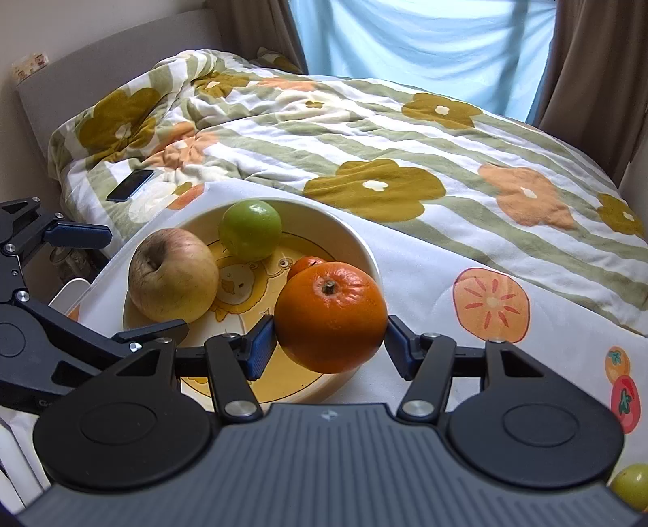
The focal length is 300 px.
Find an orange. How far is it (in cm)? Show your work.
Pixel: (331, 310)
Edges: (276, 333), (384, 302)
Apparent size = √((384 − 276)² + (333 − 302)²) = 112 px
Real size ≈ 4.8 cm
Depth = focal length × real size ÷ apparent size = 300 × 4.8 ÷ 112 = 12.9 cm
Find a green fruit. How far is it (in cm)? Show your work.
Pixel: (250, 226)
Edges: (233, 255), (268, 204)
Apparent size = √((268 − 233)² + (255 − 204)²) = 62 px
Real size ≈ 5.0 cm
Depth = focal length × real size ÷ apparent size = 300 × 5.0 ÷ 62 = 24.2 cm
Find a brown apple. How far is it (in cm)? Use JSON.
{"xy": [174, 269], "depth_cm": 17.8}
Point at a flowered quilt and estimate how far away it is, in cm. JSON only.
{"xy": [478, 183], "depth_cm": 64.3}
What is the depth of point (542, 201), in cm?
61.3
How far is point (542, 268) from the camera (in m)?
0.48
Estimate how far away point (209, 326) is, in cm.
21.5
